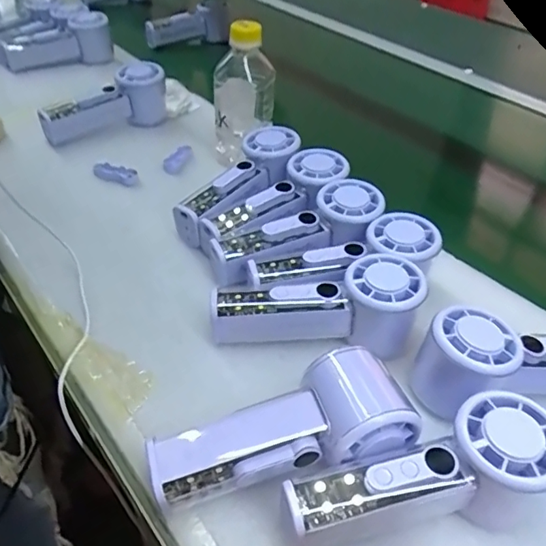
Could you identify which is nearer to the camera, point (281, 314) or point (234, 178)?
point (281, 314)

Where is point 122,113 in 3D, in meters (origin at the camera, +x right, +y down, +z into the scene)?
(-0.183, -0.194, 0.623)

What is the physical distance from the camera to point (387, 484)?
0.27 meters

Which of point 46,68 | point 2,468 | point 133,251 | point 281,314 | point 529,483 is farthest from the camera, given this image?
point 46,68

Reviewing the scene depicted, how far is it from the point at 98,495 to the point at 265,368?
0.74 m

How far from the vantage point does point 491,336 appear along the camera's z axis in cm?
33.2

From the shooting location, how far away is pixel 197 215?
44.6cm

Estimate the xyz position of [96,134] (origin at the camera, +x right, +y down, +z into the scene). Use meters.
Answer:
(-0.214, -0.167, 0.622)

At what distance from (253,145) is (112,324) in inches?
13.90

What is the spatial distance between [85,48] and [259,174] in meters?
0.42

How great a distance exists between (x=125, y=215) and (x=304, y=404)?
37.1cm

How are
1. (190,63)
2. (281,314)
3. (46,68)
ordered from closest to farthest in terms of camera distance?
(281,314)
(46,68)
(190,63)

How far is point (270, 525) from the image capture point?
28.4 centimetres

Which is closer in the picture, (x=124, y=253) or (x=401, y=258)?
(x=401, y=258)

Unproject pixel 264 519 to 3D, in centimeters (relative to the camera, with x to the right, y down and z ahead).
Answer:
(-0.5, 13.7, 28.6)

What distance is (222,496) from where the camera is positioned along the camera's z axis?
29.1 cm

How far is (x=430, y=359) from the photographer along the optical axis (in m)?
0.35

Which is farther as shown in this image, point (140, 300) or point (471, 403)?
point (140, 300)

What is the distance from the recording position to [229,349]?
0.38m

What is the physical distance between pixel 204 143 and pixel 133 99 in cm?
10.1

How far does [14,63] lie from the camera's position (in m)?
0.71

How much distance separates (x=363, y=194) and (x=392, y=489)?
254 millimetres

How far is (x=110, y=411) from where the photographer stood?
0.34 metres
